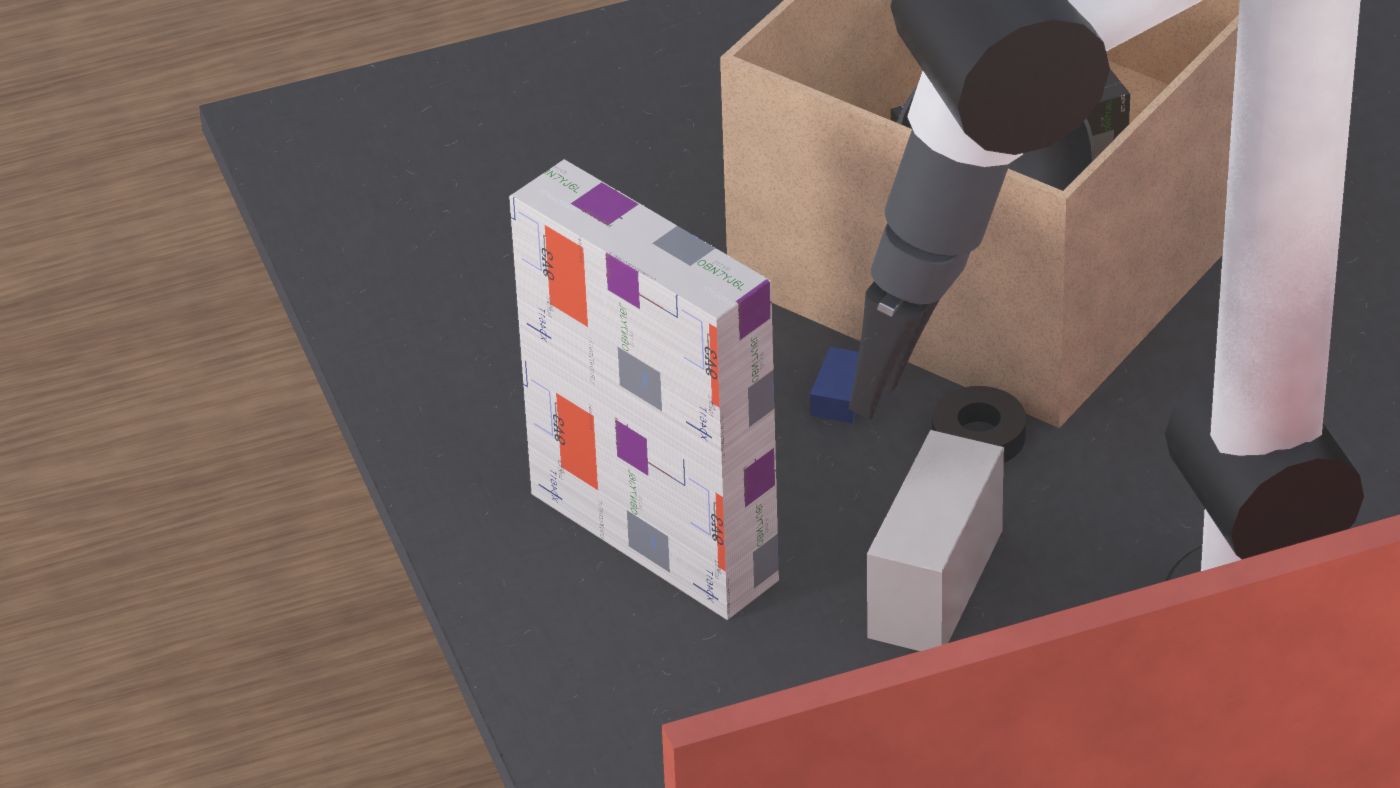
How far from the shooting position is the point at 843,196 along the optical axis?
3423 millimetres

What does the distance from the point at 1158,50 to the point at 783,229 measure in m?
0.407

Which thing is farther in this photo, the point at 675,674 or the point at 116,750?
the point at 116,750

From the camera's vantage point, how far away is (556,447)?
3333 mm

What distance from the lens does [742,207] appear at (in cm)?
350.0

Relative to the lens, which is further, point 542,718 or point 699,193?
point 699,193

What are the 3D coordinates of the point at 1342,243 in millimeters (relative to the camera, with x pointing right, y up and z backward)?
(497, 116, -3576)

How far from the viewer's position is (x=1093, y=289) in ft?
11.104

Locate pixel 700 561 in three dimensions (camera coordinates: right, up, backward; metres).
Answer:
(0.000, -0.119, -3.273)

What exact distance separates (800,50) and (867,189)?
156 mm

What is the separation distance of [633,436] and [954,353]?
0.316m

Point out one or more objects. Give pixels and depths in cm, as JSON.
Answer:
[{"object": "block", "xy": [835, 386], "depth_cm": 343.8}, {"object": "box", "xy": [648, 386], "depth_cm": 320.2}]

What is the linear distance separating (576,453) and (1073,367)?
38.0cm

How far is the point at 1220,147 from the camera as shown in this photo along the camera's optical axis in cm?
348.5

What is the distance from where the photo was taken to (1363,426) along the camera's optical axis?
3.420 metres

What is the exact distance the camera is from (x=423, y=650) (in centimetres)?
435.8

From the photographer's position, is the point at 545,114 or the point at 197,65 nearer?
the point at 545,114

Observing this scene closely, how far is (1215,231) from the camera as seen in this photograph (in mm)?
3540
